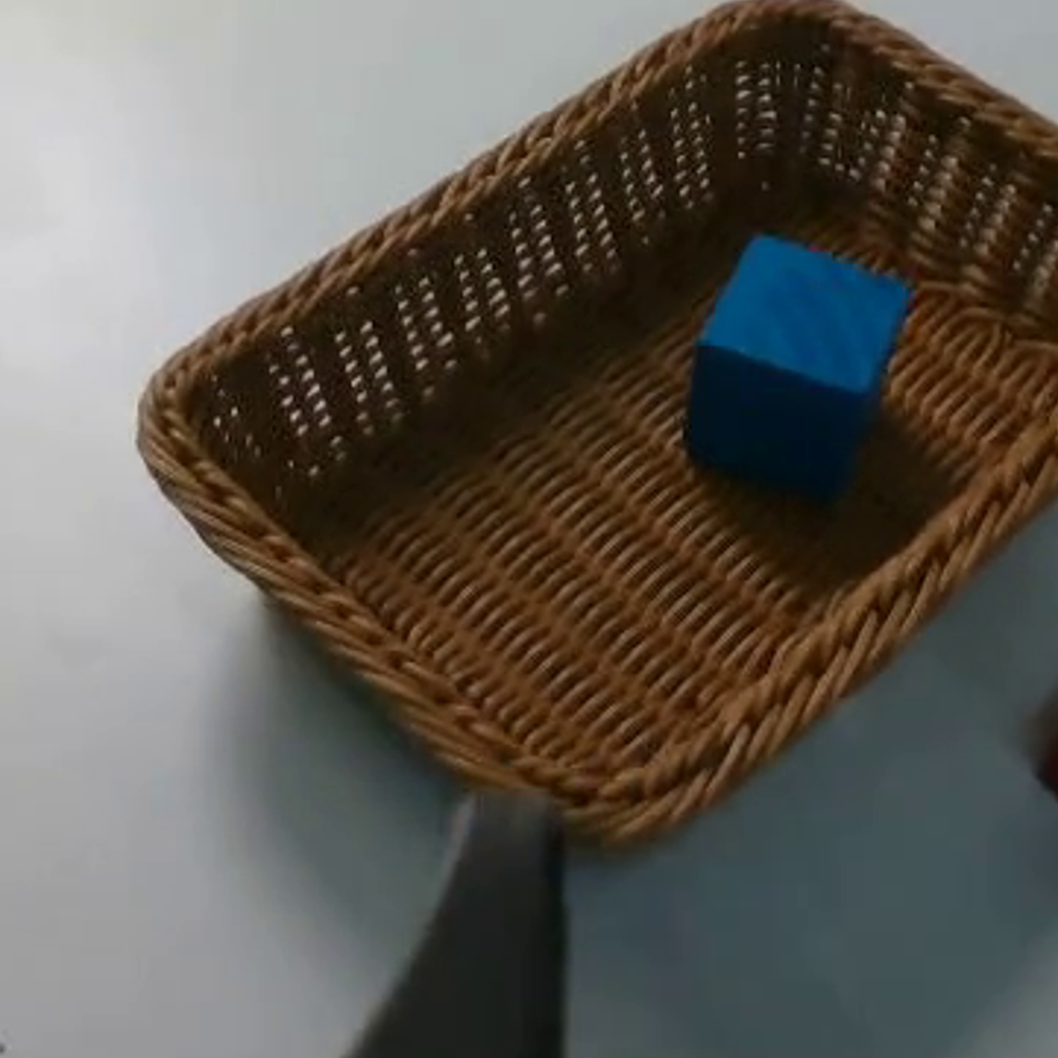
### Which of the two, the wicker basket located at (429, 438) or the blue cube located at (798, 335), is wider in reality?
wicker basket

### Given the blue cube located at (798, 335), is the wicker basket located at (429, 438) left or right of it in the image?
left

